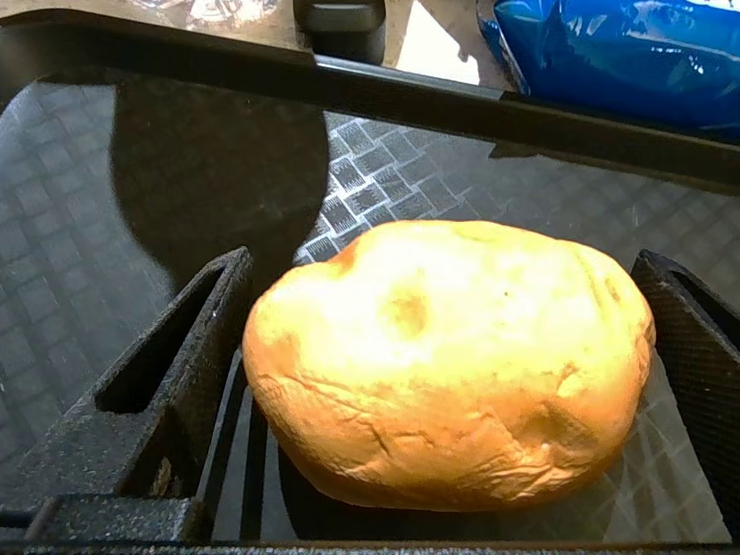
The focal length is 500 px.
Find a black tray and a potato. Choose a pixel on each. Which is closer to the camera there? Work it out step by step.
Black tray: pixel (64, 254), depth ≈ 14.4 cm
Potato: pixel (449, 362), depth ≈ 8.6 cm
Comparison: 8.6 < 14.4
Closer: potato
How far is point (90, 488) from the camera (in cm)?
6.1
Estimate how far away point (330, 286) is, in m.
0.088
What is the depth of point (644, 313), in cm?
9.4
